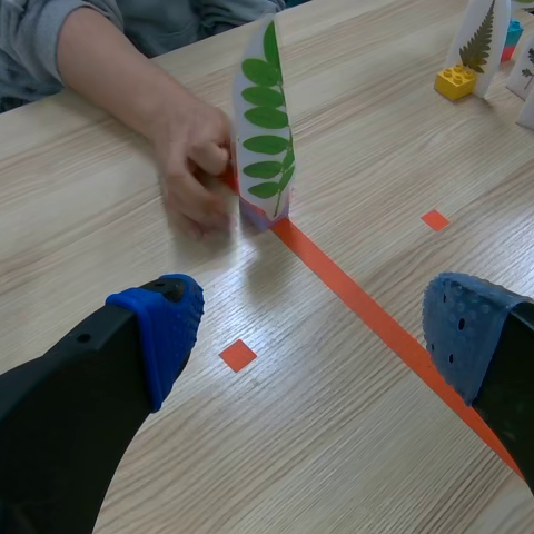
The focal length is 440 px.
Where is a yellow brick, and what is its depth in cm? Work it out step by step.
Pixel: (456, 80)
Edges: (449, 68), (463, 96)
Size in pixels = sqrt((463 - 449)^2 + (96 - 68)^2) = 31 px
Actual size: about 3.6 cm
Distance = focal length * actual size / size in pixels = 440 * 3.6 / 31 = 51.1 cm
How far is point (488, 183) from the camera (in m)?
0.43
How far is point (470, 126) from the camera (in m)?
0.48
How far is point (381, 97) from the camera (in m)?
0.51
